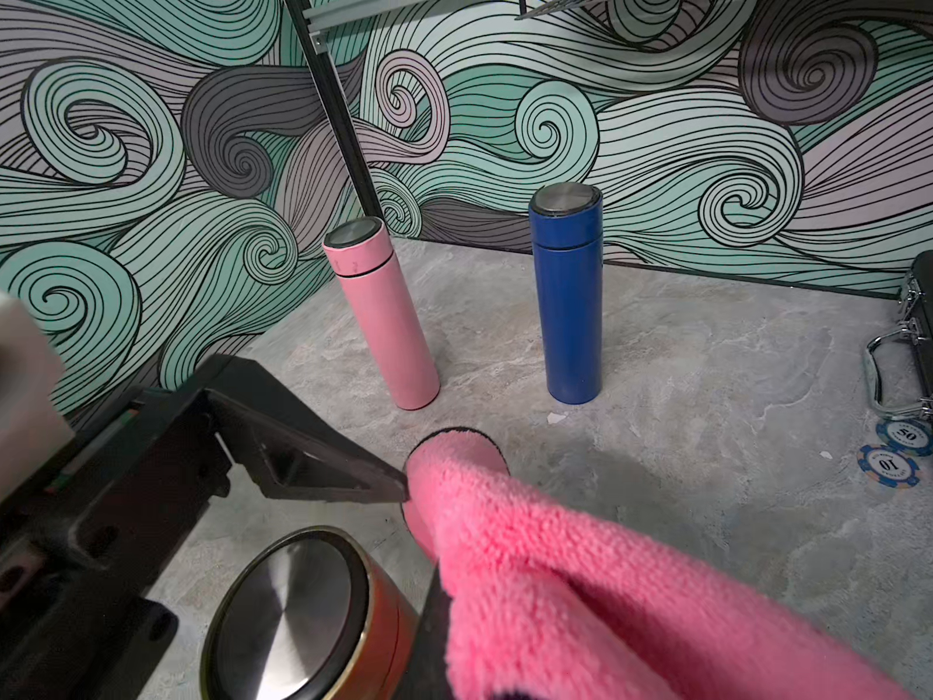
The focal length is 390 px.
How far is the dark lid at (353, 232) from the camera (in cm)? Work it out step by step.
Actual span ~ 6.1 cm
Opposite edges: (324, 242), (382, 223)
Apparent span = sqrt((382 - 324)**2 + (242 - 223)**2) = 61 px
Distance from the camera = focal length * actual span / apparent span = 390 * 6.1 / 61 = 39.0 cm
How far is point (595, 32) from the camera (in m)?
0.524
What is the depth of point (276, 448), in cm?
15.7
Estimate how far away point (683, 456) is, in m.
0.391
